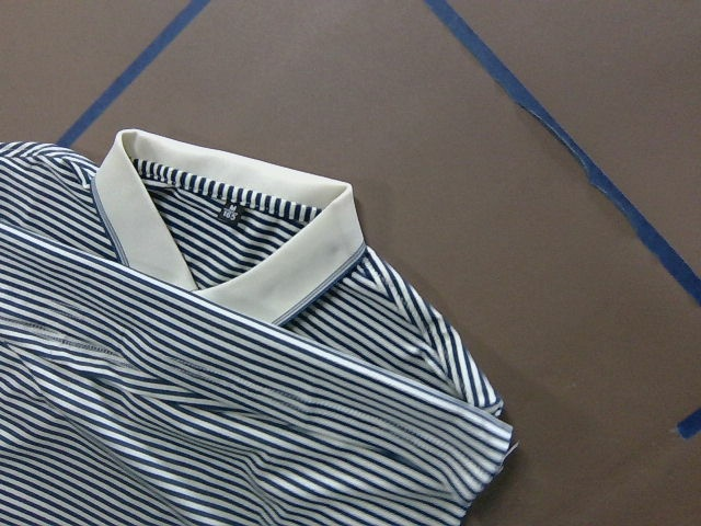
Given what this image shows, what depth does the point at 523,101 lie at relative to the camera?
0.999 ft

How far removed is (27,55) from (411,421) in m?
0.370

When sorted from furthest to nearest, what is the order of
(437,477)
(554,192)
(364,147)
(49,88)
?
(49,88) → (364,147) → (554,192) → (437,477)

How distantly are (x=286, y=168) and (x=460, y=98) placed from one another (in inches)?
4.66

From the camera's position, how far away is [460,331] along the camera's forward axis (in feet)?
1.028

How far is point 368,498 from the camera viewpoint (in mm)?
290

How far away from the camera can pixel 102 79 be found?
356mm

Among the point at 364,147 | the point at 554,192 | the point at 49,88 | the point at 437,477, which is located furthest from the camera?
the point at 49,88

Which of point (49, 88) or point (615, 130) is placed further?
point (49, 88)

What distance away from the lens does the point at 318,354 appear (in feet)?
0.966

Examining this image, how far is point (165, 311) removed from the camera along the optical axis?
1.006 feet

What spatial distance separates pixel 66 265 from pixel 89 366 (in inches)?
2.64

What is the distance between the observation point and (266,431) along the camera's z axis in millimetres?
300

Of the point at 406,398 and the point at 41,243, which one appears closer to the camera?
the point at 406,398

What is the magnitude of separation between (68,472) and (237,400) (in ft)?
0.459

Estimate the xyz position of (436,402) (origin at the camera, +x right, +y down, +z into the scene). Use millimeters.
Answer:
(47, 78, 280)

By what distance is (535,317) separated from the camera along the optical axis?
0.305m

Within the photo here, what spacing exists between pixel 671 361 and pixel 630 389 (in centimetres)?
2.8

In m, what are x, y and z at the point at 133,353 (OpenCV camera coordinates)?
(-0.137, 0.058, 0.317)

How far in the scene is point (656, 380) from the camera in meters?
0.292

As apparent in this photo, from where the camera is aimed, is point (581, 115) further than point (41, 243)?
No

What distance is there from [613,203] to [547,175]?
41 millimetres

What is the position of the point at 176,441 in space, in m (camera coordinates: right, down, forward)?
(-0.108, 0.111, 0.312)
